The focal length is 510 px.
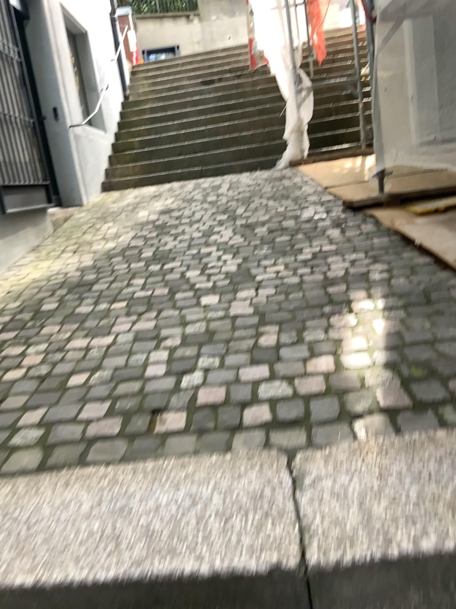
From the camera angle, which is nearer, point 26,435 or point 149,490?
point 149,490

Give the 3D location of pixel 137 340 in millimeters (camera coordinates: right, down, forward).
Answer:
(-357, 169, 2041)

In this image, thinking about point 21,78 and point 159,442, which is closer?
point 159,442

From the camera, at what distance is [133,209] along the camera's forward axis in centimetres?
473

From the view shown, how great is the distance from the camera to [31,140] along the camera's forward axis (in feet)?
13.3

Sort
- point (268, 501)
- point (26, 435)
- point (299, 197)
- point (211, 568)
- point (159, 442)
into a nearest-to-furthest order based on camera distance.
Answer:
point (211, 568)
point (268, 501)
point (159, 442)
point (26, 435)
point (299, 197)

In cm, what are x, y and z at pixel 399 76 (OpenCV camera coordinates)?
(100, -129, 297)

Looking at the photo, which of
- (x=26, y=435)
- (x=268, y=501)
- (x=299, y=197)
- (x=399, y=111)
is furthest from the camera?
(x=299, y=197)

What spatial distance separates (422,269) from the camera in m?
2.24

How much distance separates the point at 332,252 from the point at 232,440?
1570 mm

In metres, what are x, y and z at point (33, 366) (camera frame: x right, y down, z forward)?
(-0.75, 0.26, 1.96)

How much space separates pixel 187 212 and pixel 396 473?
341 cm

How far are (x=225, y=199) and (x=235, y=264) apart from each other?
5.81 ft

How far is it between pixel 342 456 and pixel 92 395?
87 centimetres

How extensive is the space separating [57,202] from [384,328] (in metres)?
3.55

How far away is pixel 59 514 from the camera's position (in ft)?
3.85

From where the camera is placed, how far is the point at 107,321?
2.29m

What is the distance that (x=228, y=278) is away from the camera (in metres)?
2.57

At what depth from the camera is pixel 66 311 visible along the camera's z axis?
2469 millimetres

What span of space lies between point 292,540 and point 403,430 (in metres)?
0.45

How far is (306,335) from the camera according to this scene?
6.03ft

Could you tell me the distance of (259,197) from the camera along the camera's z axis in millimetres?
4230

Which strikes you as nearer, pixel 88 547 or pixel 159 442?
pixel 88 547
